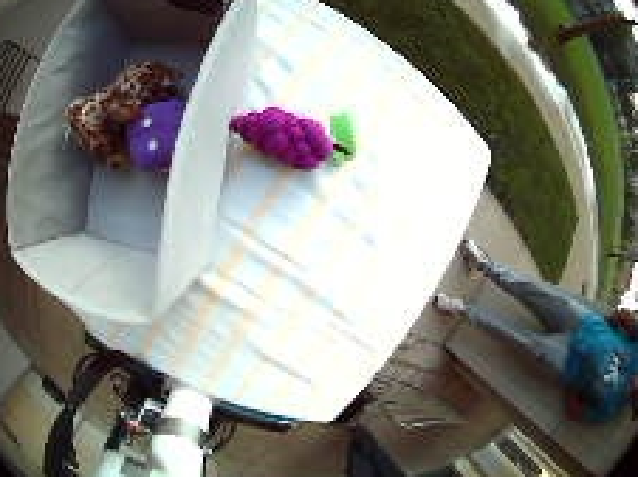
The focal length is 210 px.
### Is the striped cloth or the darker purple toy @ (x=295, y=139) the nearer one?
darker purple toy

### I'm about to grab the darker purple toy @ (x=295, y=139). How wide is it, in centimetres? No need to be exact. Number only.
6

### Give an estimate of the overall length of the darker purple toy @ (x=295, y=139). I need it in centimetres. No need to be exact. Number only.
11

